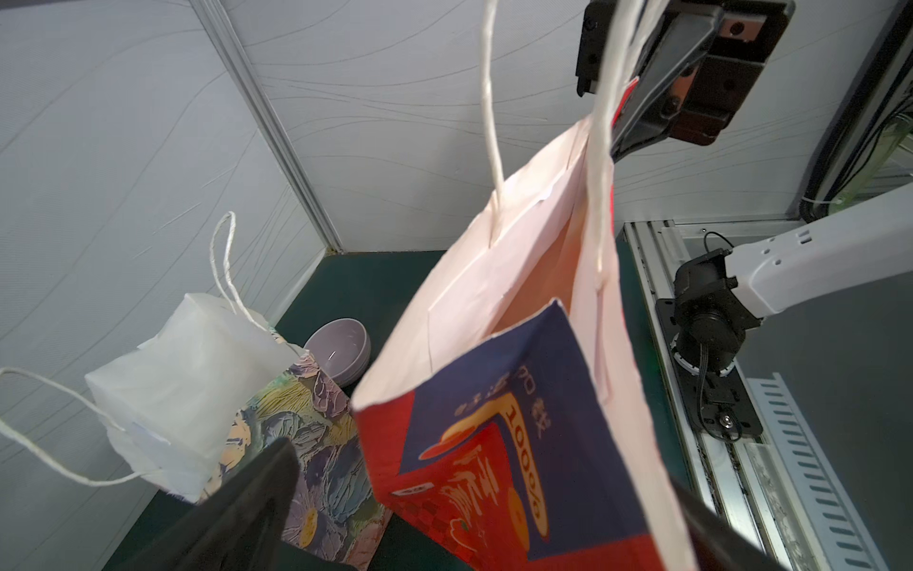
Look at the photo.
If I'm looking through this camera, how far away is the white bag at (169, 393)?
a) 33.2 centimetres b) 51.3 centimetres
a
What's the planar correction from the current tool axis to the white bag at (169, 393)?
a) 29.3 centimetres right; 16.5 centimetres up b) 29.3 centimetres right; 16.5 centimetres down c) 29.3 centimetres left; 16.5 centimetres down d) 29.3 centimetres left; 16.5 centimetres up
c
